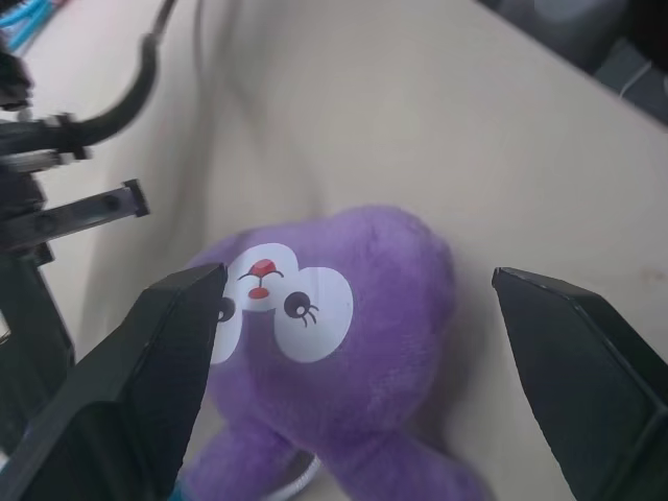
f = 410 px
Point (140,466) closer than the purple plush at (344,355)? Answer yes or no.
Yes.
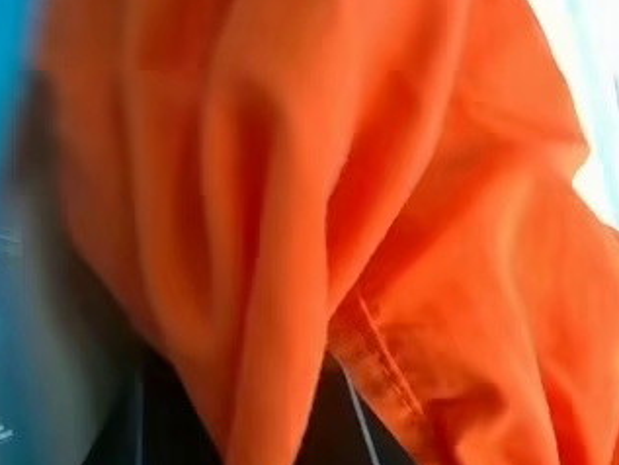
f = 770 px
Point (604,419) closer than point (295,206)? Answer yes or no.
No.
